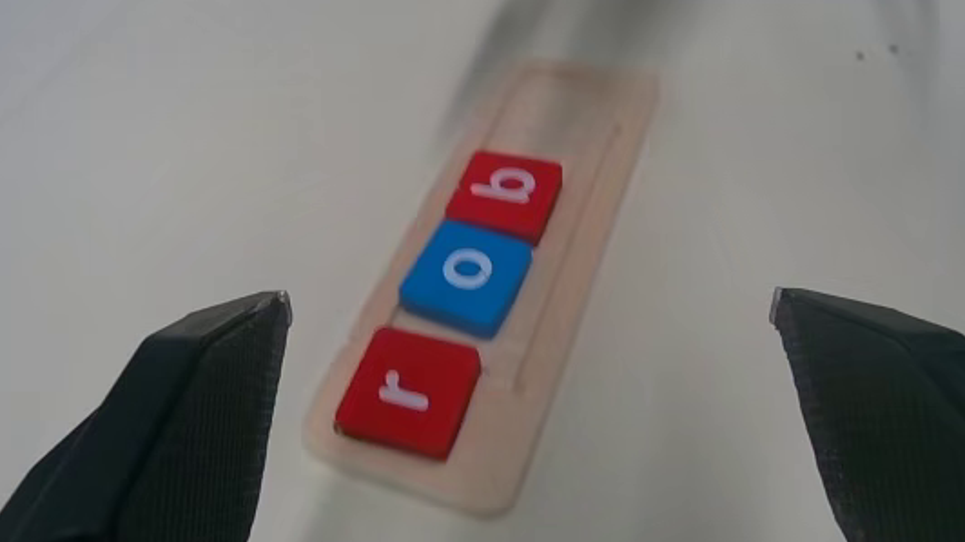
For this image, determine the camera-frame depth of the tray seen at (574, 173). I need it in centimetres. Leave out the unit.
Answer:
24.3
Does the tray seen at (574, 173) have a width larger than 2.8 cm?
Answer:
Yes
